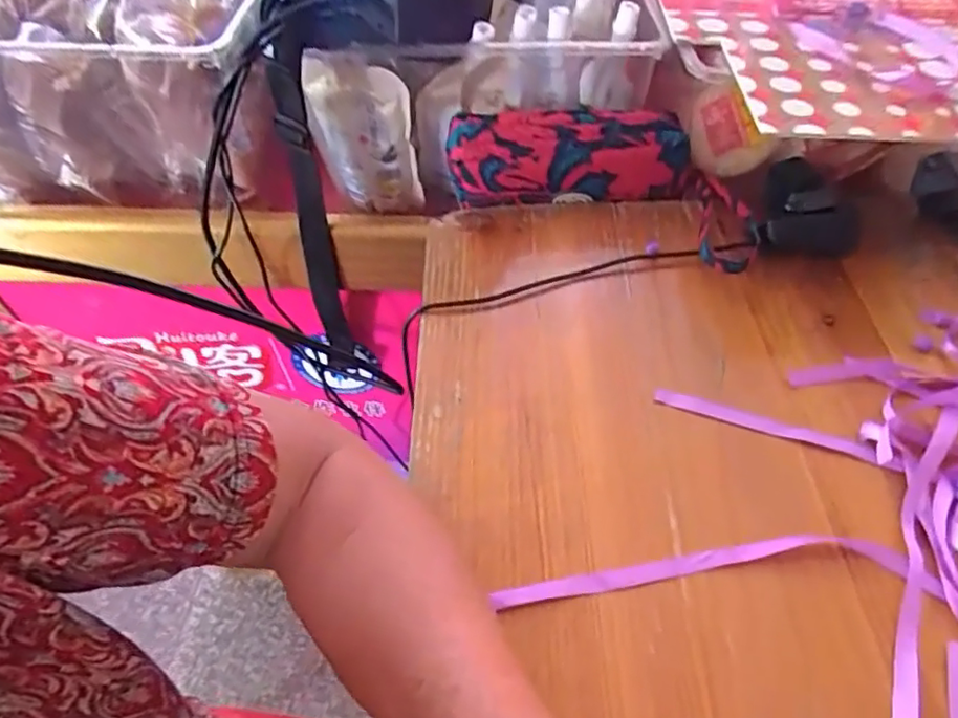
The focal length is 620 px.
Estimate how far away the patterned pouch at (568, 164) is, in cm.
47.9
